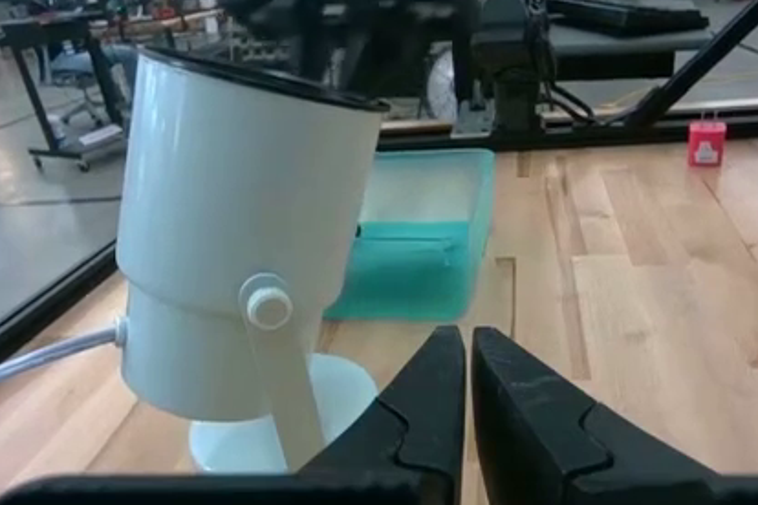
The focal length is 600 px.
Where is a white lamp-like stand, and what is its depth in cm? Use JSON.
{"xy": [242, 244], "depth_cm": 23.1}
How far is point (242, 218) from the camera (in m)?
0.228
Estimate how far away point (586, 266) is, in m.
0.479
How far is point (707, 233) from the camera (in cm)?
50.9
